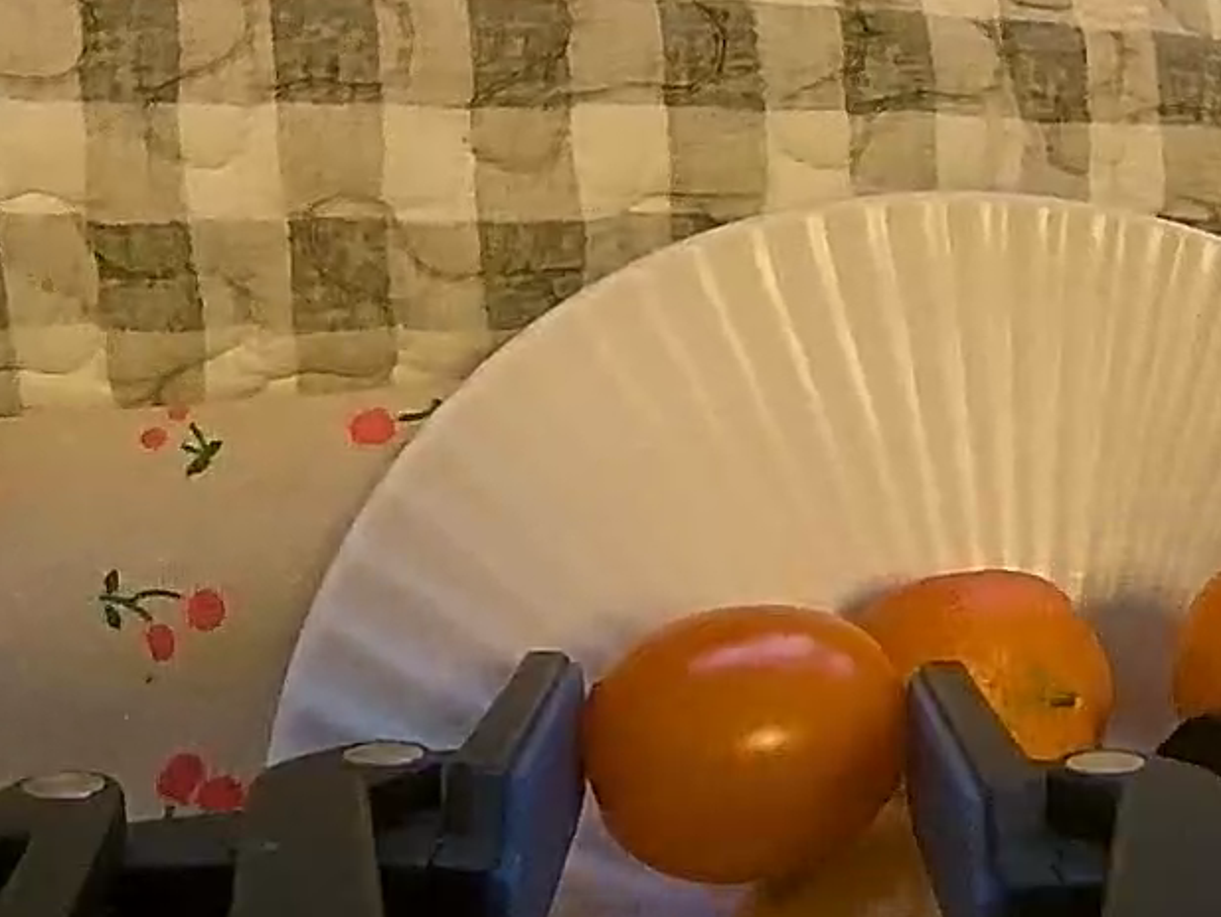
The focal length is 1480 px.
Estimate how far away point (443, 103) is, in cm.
21.8
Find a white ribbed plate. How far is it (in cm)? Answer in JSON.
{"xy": [846, 400], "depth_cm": 20.9}
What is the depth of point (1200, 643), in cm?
18.2
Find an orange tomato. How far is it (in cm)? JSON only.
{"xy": [747, 738], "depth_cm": 13.9}
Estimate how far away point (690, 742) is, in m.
0.140
